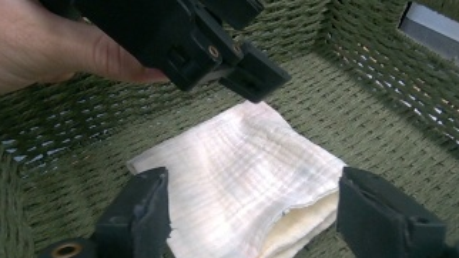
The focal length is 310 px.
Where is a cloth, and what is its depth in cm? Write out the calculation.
Position in the image: (254, 177)
Edge pixels: (171, 248), (300, 135)
Apparent span = sqrt((300 - 171)^2 + (248 - 135)^2) = 171 px
Physical span ≈ 13.0 cm
Depth = focal length * physical span / apparent span = 310 * 13.0 / 171 = 23.6 cm
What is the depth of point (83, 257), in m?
0.06
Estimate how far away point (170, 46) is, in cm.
12.1
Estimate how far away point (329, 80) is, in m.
0.35
